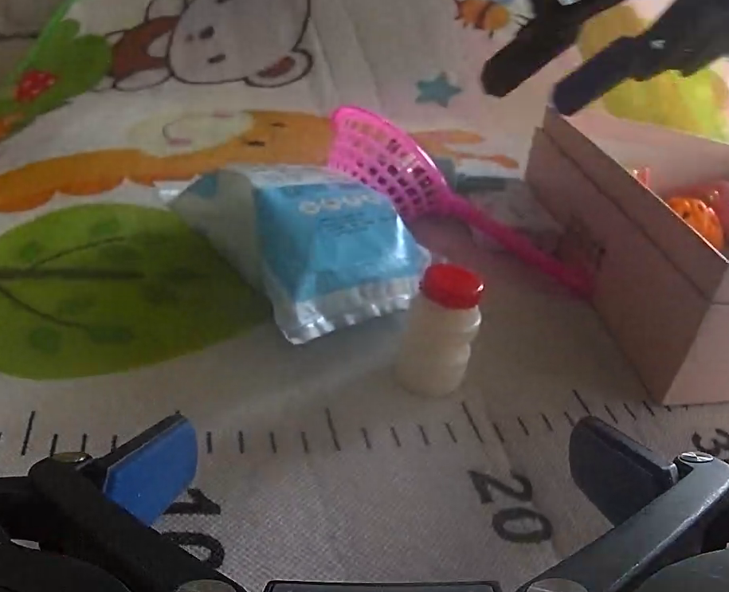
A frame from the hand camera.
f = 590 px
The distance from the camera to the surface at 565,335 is 26 centimetres.
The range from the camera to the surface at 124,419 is 18 centimetres.
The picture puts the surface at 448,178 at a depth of 33 centimetres.
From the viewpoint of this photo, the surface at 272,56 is 59 centimetres away.
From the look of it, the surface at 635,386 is 23 centimetres from the camera.
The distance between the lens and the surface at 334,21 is 58 centimetres.
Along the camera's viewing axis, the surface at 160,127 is 42 centimetres out.
